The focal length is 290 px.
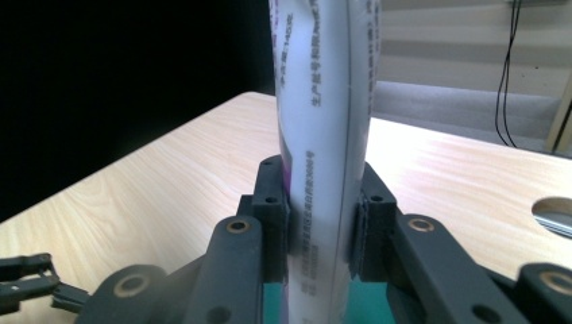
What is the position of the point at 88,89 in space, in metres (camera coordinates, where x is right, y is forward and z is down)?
(-0.532, 0.786, -0.194)

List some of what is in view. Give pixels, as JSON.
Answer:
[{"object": "tube", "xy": [324, 135]}]

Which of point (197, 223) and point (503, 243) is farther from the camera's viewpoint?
point (197, 223)

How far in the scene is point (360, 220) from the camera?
0.078 metres

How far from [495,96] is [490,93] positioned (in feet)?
0.077

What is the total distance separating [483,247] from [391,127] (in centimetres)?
21.1

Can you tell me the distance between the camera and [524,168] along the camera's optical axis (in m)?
0.295

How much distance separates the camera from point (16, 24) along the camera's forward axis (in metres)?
0.672

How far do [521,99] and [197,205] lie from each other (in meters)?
1.379

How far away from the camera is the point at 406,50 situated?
4.509ft

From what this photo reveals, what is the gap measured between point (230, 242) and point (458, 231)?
252 millimetres

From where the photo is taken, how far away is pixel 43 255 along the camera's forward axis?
0.255 metres

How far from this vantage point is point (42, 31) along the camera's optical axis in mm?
699

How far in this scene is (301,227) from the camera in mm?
79

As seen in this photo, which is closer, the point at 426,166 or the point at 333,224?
the point at 333,224

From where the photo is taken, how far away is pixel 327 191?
0.072 m

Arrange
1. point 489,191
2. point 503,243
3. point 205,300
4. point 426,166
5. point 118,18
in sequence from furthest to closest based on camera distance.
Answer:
point 118,18
point 426,166
point 489,191
point 503,243
point 205,300

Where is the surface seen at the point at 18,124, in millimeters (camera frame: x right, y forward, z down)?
(-658, 717, -90)
